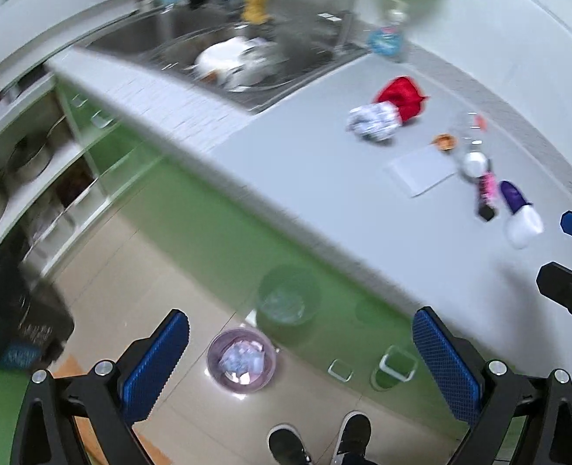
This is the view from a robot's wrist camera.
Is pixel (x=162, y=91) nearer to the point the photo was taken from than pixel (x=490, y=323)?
no
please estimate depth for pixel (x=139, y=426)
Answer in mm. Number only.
697
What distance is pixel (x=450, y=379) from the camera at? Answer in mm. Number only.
68
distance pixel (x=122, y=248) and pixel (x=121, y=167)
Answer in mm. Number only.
631
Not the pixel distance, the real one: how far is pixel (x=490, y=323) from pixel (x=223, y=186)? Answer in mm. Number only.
314
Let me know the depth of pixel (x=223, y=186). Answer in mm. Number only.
273
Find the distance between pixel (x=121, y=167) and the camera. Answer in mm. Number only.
564
